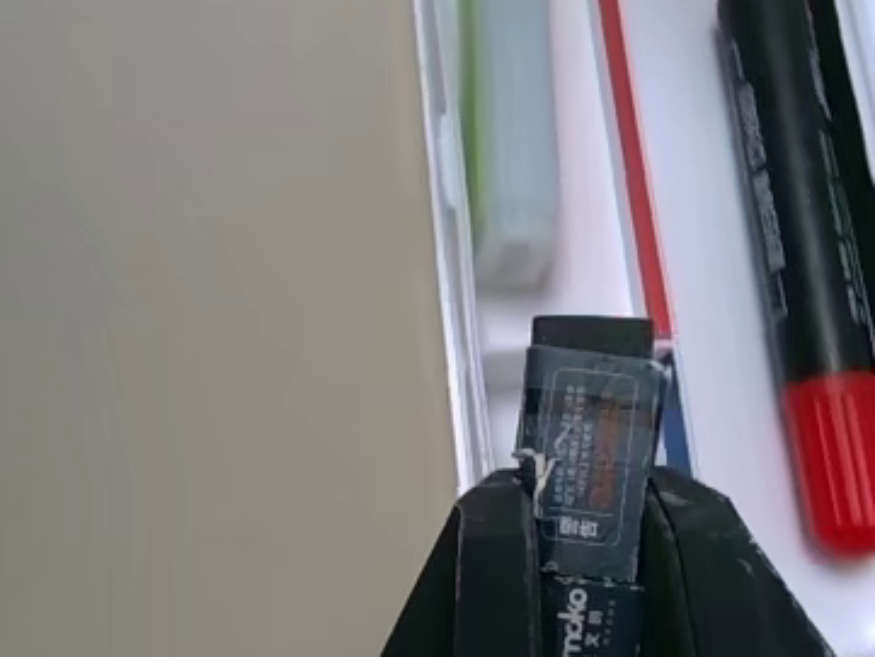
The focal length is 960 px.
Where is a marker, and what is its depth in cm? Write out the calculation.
Pixel: (818, 301)
Endpoints: (762, 266), (855, 247)
Size in pixels = √((855 − 762)² + (266 − 247)²) = 95 px
Physical size ≈ 1.8 cm
Distance = focal length × physical size / size in pixels = 960 × 1.8 / 95 = 18.2 cm
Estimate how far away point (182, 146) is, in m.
0.182
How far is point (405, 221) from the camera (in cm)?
18.6
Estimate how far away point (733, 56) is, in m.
0.202
